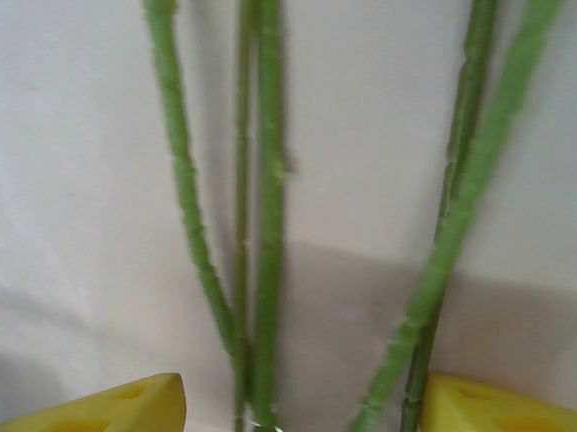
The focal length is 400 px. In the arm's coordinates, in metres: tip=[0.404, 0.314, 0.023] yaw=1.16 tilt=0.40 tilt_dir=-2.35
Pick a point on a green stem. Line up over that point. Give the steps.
Green stem: pixel (522, 55)
Spot straight below the gripper: (314, 371)
Error right in the picture ≈ 0.037 m
Error up in the picture ≈ 0.073 m
Picture right, in the arm's axes = (cos(yaw), sin(yaw)) = (cos(1.16), sin(1.16)) = (0.399, 0.917)
Picture up, in the arm's axes = (-sin(yaw), cos(yaw)) = (-0.917, 0.399)
Move = error right × picture right + error up × picture up = 0.037 × (0.399, 0.917) + 0.073 × (-0.917, 0.399) = (-0.052, 0.063) m
Goal = tip + move = (0.404, 0.314) + (-0.052, 0.063) = (0.352, 0.377) m
Distance to move = √((-0.052)² + 0.063²) = 0.082 m
Lined up to begin with (within 0.02 m)? 0.082 ≥ 0.02, so no
